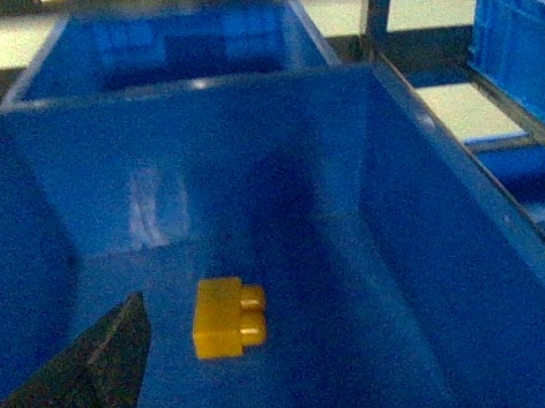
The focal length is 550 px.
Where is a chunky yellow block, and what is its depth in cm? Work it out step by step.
Location: (228, 317)
Edge pixels: (227, 278), (231, 357)
Span in pixels = sqrt((231 - 227)**2 + (357 - 278)**2) = 79 px
Actual span ~ 7.3 cm
Depth = focal length * actual span / span in pixels = 550 * 7.3 / 79 = 50.8 cm
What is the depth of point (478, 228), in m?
0.37
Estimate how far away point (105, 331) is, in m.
0.09
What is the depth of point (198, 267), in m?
0.55
